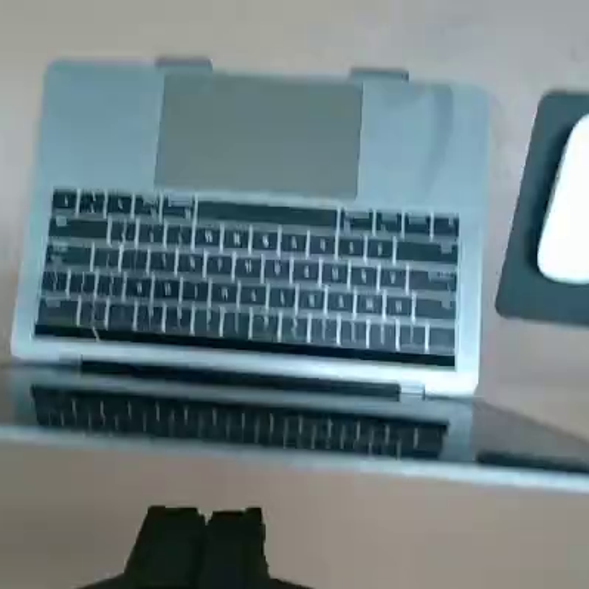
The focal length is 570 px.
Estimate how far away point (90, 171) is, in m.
0.386
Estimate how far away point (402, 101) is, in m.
0.382
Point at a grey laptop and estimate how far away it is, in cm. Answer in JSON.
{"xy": [231, 222], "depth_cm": 37.9}
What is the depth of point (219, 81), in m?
0.388
